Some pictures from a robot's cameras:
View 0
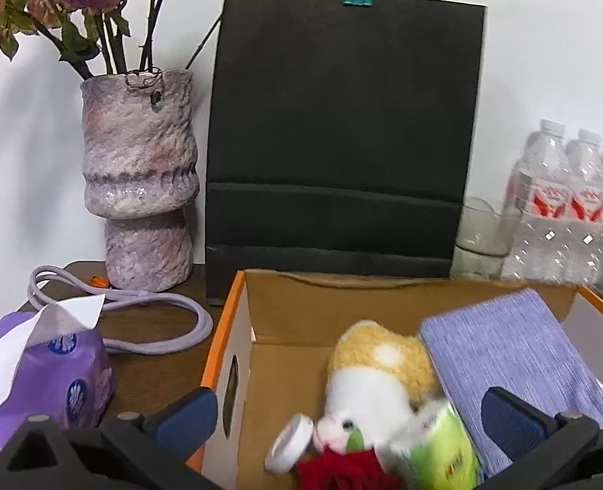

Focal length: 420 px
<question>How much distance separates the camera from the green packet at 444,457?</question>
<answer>0.187 m</answer>
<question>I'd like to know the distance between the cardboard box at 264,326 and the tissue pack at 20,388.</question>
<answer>0.216 m</answer>
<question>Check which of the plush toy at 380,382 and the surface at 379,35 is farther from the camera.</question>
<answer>the surface at 379,35</answer>
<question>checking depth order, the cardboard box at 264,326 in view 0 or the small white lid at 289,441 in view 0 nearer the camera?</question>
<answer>the small white lid</answer>
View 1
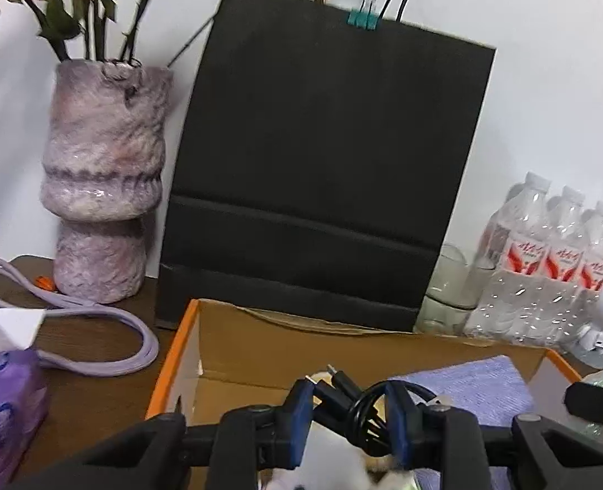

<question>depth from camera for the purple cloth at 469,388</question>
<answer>0.248 m</answer>
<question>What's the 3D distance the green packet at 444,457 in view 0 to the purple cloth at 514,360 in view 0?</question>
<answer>0.090 m</answer>
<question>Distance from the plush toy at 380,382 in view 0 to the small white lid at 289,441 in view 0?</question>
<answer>0.070 m</answer>
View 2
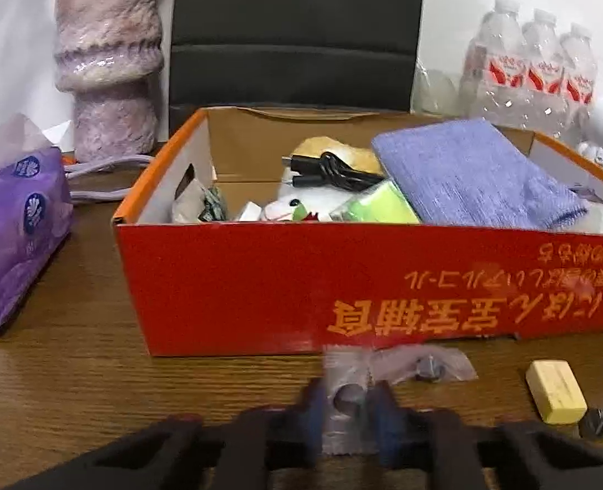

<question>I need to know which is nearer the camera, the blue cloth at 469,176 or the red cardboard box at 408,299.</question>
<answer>the red cardboard box</answer>
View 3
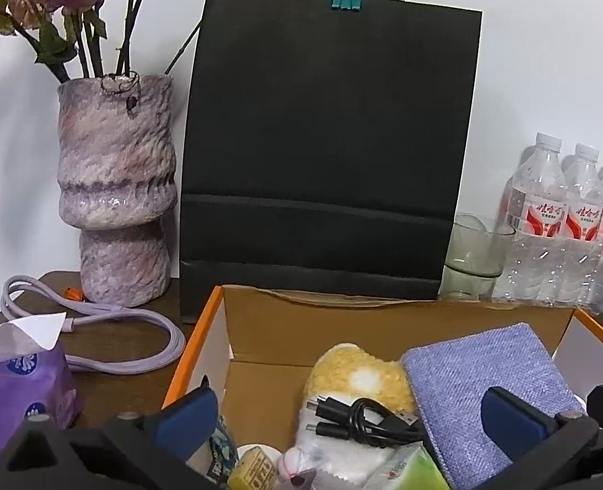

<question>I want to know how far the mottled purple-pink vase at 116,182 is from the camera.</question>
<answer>0.362 m</answer>
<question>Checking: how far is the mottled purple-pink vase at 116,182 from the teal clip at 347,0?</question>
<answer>0.267 m</answer>
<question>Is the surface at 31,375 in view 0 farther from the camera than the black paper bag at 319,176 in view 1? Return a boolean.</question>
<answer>false</answer>
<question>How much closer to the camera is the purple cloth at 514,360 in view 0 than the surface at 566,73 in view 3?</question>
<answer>0.180 m</answer>
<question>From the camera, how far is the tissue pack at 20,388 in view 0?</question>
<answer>0.186 m</answer>
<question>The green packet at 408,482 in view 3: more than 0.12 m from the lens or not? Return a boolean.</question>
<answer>true</answer>
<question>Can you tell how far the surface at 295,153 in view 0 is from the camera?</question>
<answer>0.387 m</answer>
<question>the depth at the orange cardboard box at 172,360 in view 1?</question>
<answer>0.225 m</answer>
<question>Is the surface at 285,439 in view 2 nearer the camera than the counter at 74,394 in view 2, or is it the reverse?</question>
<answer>the surface at 285,439 in view 2</answer>
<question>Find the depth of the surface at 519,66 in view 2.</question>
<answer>0.446 m</answer>
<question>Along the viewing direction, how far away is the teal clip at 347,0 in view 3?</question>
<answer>0.332 m</answer>
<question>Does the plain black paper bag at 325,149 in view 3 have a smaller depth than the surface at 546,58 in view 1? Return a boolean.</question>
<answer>true</answer>
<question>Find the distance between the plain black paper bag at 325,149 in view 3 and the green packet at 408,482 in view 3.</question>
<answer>0.277 m</answer>
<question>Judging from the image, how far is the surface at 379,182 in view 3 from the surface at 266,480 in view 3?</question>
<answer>0.266 m</answer>
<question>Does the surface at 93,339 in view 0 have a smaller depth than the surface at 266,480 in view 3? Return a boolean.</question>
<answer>false</answer>
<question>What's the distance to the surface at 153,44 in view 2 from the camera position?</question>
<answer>0.411 m</answer>
